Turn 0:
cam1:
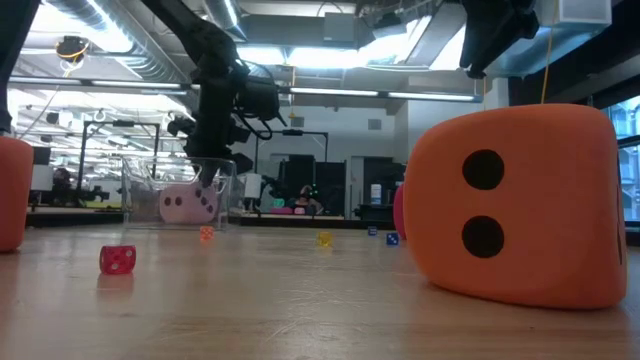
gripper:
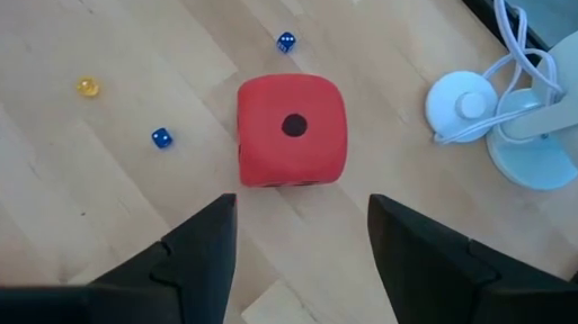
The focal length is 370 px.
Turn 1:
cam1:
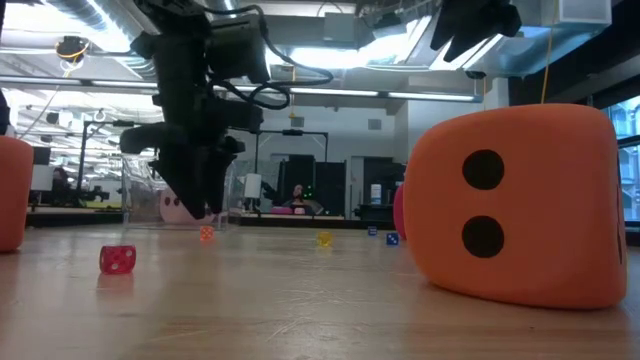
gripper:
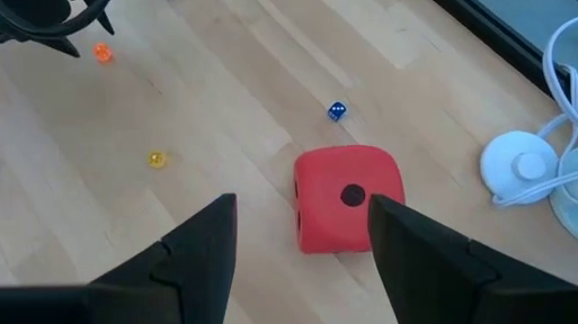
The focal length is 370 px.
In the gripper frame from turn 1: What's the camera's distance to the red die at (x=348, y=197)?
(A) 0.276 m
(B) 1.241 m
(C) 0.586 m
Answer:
A
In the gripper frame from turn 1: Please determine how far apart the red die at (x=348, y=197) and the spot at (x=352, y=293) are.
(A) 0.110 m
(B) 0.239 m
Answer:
A
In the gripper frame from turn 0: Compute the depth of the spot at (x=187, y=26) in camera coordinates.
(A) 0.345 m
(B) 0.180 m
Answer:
A
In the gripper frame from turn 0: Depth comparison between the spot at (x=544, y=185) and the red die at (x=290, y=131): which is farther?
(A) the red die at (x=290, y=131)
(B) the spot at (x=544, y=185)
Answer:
B
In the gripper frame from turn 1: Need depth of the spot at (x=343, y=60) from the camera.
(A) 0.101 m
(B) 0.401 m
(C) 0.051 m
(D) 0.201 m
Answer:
B
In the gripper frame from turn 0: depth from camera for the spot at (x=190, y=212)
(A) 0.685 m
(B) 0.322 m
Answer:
B
